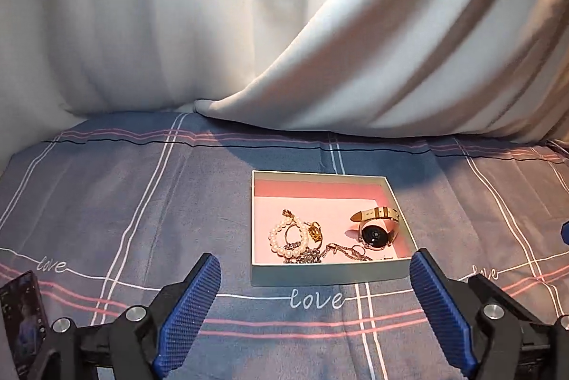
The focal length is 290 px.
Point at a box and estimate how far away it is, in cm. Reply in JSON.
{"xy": [327, 199], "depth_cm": 44.7}
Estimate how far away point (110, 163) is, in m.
0.427
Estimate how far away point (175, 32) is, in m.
0.379
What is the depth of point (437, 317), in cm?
9.1
